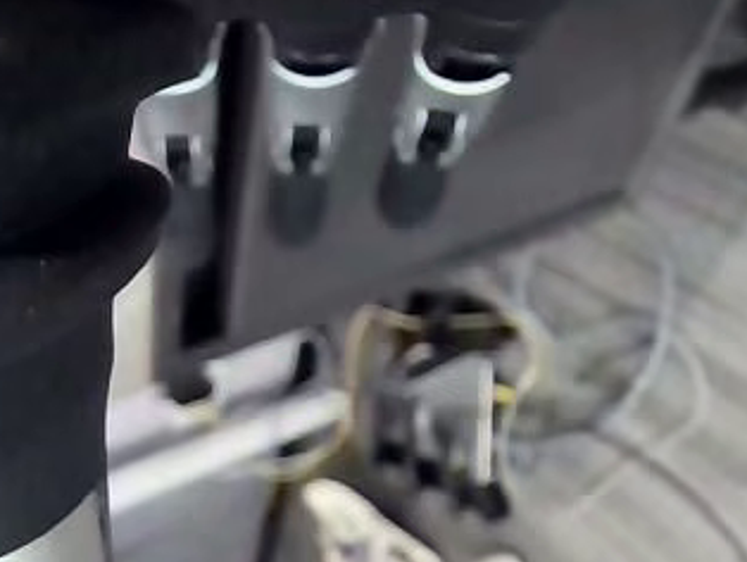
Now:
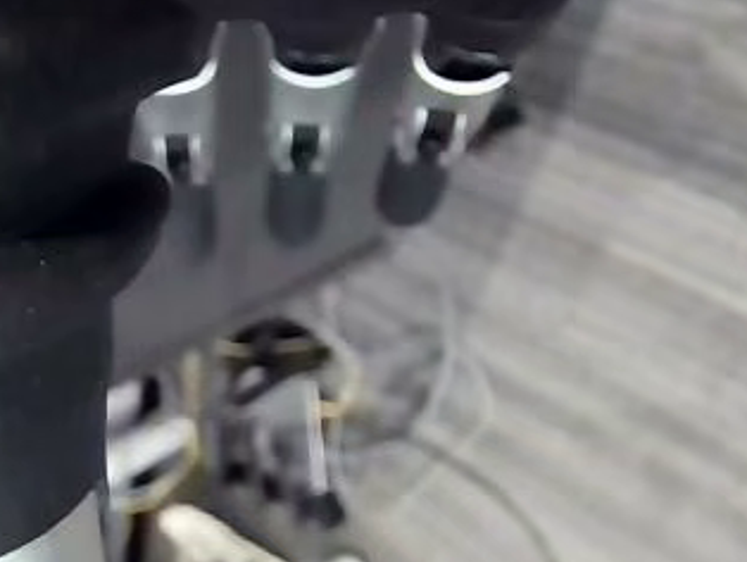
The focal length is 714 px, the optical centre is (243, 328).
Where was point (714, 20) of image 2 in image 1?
out of view
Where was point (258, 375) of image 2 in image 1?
[426, 350]
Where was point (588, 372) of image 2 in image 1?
out of view
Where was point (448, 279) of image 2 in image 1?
[671, 255]
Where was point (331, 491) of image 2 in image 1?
[496, 483]
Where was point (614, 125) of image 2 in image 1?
out of view
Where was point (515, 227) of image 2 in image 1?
out of view
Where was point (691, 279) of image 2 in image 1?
out of view
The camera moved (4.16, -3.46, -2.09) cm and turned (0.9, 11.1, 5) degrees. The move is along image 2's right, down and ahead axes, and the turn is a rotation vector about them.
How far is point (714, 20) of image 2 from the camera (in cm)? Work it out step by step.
Match in image 1: out of view, so can't triangulate
Depth ≈ 53.7 cm
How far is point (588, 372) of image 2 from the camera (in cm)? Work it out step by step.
Match in image 1: out of view, so can't triangulate
Depth ≈ 71.4 cm
